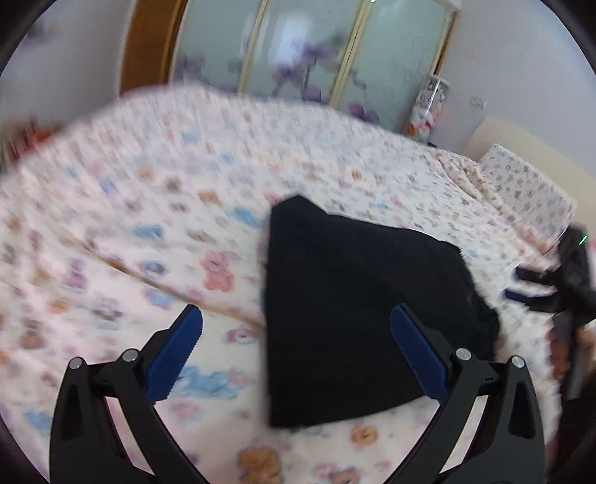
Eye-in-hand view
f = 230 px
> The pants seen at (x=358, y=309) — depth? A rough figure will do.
~9 inches
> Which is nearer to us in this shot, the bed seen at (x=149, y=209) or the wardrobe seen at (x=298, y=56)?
The bed
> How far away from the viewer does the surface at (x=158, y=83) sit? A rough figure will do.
~60 inches
